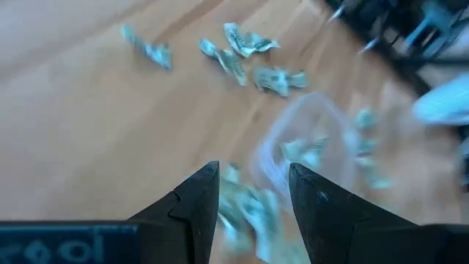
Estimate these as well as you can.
1. In the camera image, which side of the pale green packet seen at (157, 52), right or left, is the one farther from the gripper?
left
2. Suppose another picture is butted against this photo's right edge. Is the pale green packet seen at (157, 52) nearer that shared border than the opposite edge?
no
3. Imagine arms parked at each side of the frame. Which arm, right or left, would need to stretch more to reach the container seen at (311, 119)?
left
